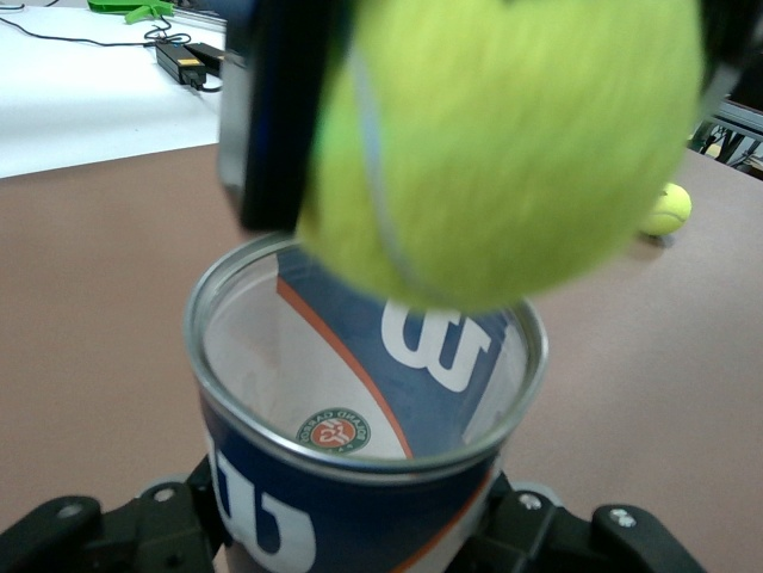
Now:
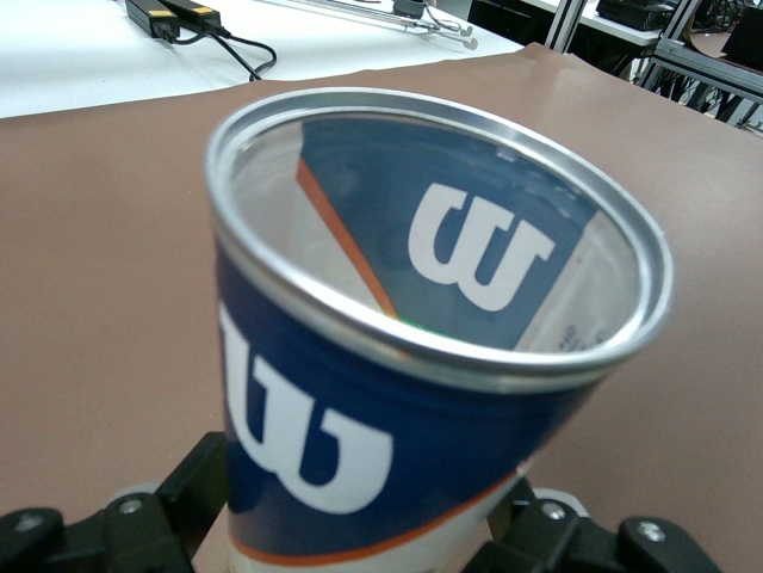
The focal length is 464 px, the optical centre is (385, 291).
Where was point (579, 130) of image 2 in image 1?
hidden
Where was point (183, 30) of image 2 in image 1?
[209, 77]
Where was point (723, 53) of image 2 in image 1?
[728, 94]
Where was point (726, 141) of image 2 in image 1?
[733, 187]
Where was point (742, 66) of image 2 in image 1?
[745, 106]
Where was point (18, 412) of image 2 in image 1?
[68, 471]
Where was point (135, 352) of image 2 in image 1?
[174, 410]
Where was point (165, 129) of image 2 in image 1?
[195, 180]
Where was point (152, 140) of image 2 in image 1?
[183, 191]
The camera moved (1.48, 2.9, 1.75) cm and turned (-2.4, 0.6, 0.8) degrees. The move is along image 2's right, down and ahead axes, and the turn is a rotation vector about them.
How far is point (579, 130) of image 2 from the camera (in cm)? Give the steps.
Match in image 1: hidden, so can't triangulate
Depth ≈ 67.7 cm
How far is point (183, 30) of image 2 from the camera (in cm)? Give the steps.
Match in image 1: (209, 77)
Lens distortion: small
With the camera's turn undone = (209, 77) rotated by (2.4, -0.6, -0.8) degrees = (197, 55)
Shift in y = 55 - 30 = 25 px
Pixels from centre = 55 - 291 = -236 px
Depth = (focal length · move down - pixels from centre · move ahead) / shift = (464 · 2.9 - (-236) · 1.75) / 25 = (1345.6 - (-413)) / 25 = 1758.6 / 25 = 70.3 cm
